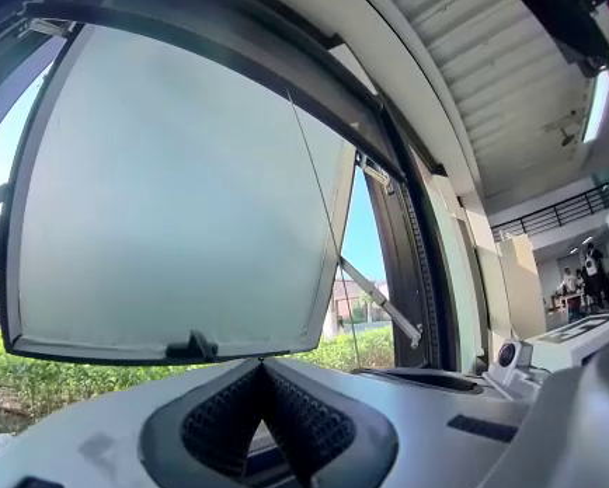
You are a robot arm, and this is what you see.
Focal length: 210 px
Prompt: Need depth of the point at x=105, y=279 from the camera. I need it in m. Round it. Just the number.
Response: 0.28

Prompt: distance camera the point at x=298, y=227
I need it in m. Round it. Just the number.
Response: 0.60

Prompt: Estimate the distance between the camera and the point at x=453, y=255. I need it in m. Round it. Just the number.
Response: 1.35

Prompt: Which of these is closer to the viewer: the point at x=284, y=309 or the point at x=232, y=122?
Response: point at x=232, y=122

